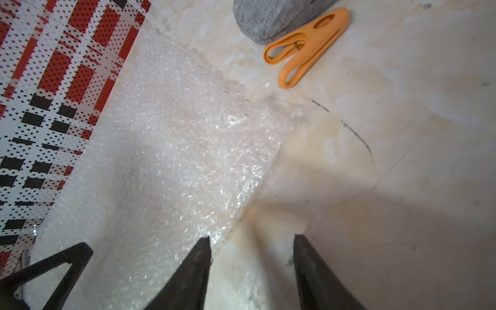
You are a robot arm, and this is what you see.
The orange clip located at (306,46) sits 12.6 centimeters from the gripper's fingertips.
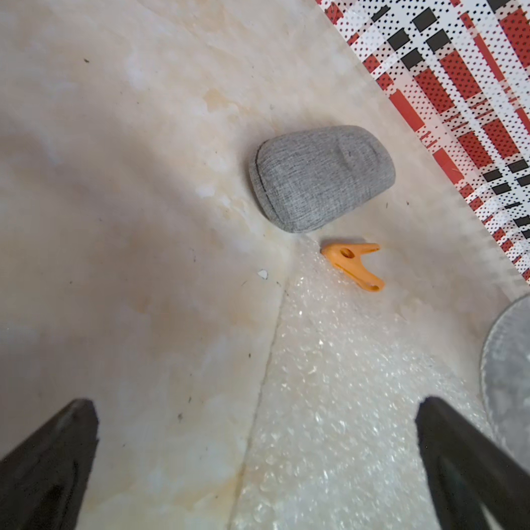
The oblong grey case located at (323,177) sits 14.5 centimeters from the gripper's fingertips.
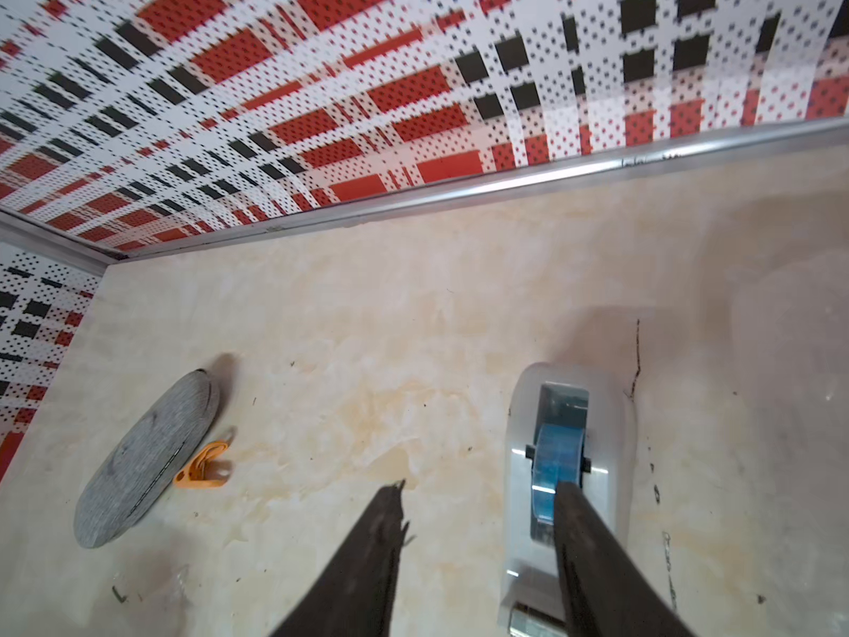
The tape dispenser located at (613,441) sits 8.6 centimeters from the gripper's fingertips.
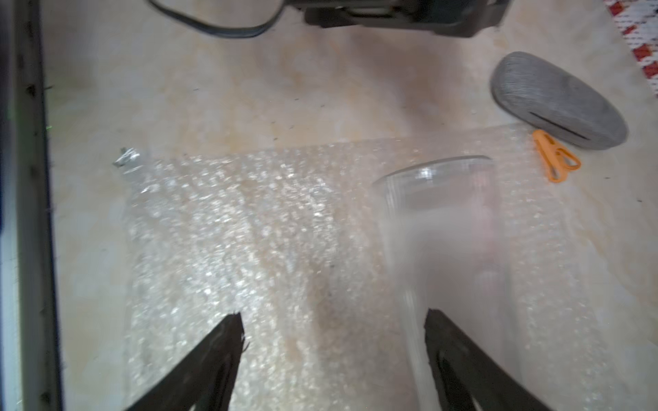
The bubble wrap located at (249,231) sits 11.9 centimeters from the gripper's fingertips.
